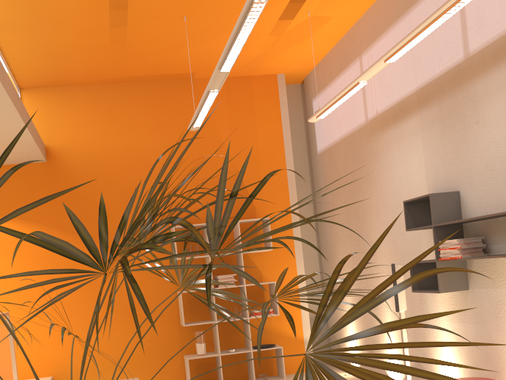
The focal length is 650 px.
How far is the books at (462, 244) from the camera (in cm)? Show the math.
Edges: (440, 245), (482, 242)
Actual size ≈ 31.6 cm
Size in pixels = √((482 - 440)² + (245 - 242)²) = 42 px
Distance = focal length · actual size / size in pixels = 650 · 31.6 / 42 = 489.0 cm
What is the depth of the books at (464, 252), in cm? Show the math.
Edges: (439, 252), (483, 250)
Actual size ≈ 33.0 cm
Size in pixels = √((483 - 439)² + (252 - 250)²) = 44 px
Distance = focal length · actual size / size in pixels = 650 · 33.0 / 44 = 487.5 cm
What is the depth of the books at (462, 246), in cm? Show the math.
Edges: (439, 246), (486, 245)
Actual size ≈ 35.8 cm
Size in pixels = √((486 - 439)² + (246 - 245)²) = 47 px
Distance = focal length · actual size / size in pixels = 650 · 35.8 / 47 = 495.1 cm
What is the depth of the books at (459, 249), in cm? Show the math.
Edges: (439, 251), (486, 246)
Actual size ≈ 35.4 cm
Size in pixels = √((486 - 439)² + (251 - 246)²) = 47 px
Distance = focal length · actual size / size in pixels = 650 · 35.4 / 47 = 489.6 cm
